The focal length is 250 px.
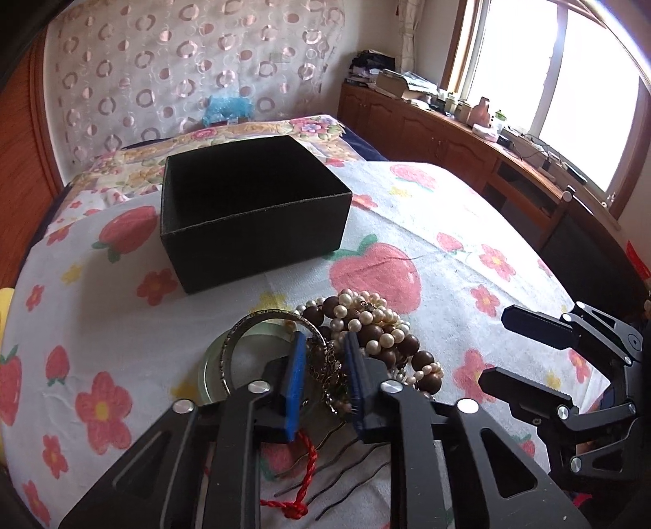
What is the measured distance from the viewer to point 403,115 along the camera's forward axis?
1.342 meters

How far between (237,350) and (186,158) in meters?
0.180

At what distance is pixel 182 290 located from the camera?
0.162 meters

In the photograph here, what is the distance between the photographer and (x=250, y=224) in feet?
0.469

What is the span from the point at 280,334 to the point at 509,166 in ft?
4.317

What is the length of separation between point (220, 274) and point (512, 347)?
0.243 metres

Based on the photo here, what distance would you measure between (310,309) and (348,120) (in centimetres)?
218.3

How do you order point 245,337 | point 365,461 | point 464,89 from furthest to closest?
point 464,89
point 245,337
point 365,461

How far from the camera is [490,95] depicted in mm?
1154

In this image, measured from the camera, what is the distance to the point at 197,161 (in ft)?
0.649

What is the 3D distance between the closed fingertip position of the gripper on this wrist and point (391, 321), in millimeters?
44

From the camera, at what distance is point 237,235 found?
0.144 m

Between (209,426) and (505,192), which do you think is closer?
(209,426)

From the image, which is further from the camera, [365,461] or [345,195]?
[345,195]

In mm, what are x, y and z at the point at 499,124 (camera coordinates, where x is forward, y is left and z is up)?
(1047, -1079, 939)

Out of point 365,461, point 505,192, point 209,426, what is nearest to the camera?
point 209,426

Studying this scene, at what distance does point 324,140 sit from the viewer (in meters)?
1.093

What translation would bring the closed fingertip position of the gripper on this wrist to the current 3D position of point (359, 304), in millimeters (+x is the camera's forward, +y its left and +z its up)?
(12, -20, 19)

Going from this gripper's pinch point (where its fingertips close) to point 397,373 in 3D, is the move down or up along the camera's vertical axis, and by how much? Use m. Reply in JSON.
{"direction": "down", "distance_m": 0.019}

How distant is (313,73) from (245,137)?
1.121m

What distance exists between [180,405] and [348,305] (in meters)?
0.101

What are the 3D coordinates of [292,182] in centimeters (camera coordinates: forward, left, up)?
(23.7, 3.2, 9.4)

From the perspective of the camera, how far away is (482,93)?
3.973 ft

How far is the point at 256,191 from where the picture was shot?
24.5 cm

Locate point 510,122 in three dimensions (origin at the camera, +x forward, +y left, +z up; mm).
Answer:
(1091, -1253, 1043)

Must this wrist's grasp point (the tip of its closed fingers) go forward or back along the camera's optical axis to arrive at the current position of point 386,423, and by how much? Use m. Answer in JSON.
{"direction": "back", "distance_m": 0.066}

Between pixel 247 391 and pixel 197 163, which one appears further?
pixel 197 163
